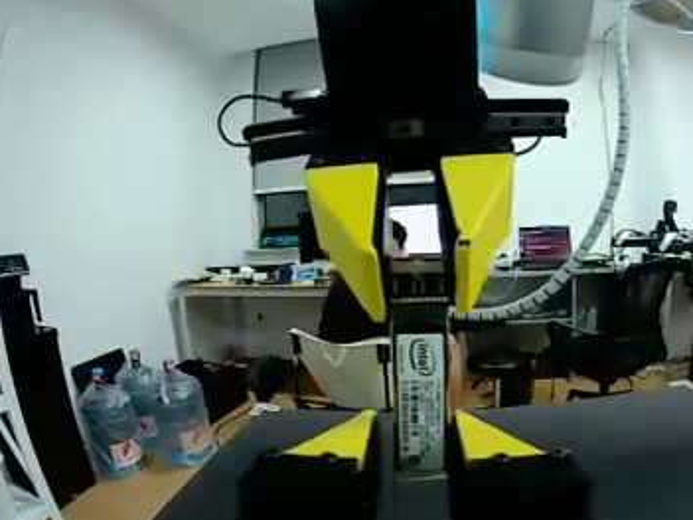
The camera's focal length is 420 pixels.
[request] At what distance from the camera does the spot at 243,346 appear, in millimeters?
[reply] 3376 mm.
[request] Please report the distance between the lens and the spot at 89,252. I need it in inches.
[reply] 77.0 in.
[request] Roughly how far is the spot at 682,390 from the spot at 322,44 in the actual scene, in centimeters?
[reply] 65.9 cm.
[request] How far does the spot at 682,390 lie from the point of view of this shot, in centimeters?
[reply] 45.4 cm.
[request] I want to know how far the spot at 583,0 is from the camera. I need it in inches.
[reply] 8.9 in.
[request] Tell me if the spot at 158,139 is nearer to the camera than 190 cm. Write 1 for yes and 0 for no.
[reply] 0
